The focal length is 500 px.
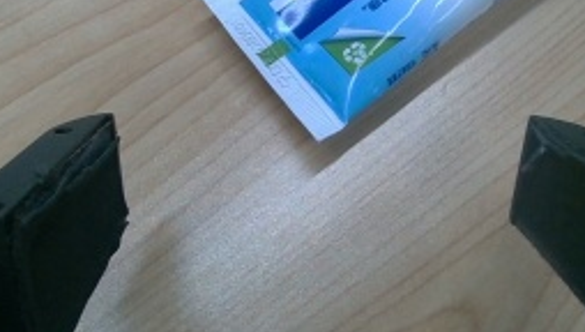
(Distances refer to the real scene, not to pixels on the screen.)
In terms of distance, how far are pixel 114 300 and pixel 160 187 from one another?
0.093 ft

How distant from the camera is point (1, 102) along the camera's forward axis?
0.438 ft

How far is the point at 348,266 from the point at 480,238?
3.3cm

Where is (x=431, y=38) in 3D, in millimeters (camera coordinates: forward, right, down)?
(128, 36, -33)

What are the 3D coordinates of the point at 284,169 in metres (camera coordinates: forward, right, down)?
(0.127, -0.002, 0.001)

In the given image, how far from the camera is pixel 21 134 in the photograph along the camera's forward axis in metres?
0.129

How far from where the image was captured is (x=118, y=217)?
0.321 ft

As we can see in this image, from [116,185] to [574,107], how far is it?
0.395ft

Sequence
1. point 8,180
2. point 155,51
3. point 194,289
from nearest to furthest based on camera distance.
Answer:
point 8,180 → point 194,289 → point 155,51

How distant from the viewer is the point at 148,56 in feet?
0.462

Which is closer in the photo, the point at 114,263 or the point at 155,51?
the point at 114,263

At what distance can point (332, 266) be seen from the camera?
0.117 meters

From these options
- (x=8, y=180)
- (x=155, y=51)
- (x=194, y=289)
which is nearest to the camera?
(x=8, y=180)

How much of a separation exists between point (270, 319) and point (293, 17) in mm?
77

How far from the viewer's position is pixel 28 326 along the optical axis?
6.8cm

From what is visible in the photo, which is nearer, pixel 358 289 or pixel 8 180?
pixel 8 180

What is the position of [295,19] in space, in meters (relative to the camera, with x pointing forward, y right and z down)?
(0.132, 0.001, -0.039)

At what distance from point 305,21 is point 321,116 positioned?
2.8 centimetres

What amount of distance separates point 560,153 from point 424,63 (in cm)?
6.4

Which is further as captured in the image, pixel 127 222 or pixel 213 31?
pixel 213 31

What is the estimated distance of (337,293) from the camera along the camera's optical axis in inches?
4.51

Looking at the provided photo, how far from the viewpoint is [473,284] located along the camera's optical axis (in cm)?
11.6

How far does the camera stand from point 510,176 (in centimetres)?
12.8
